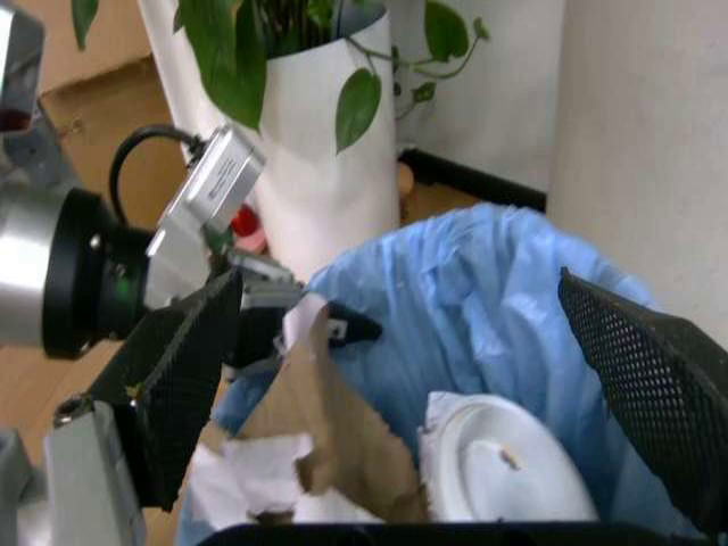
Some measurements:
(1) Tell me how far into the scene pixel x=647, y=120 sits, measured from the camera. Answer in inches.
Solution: Approximately 9.4 in.
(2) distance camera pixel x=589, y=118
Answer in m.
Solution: It's 0.296 m away.
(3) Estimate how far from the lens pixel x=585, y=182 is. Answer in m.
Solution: Around 0.313 m.
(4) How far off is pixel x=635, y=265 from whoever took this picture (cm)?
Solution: 27.2 cm.
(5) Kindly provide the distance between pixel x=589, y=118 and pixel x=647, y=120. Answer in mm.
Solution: That's roughly 60 mm.
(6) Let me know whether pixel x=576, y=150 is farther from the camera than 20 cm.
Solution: Yes.
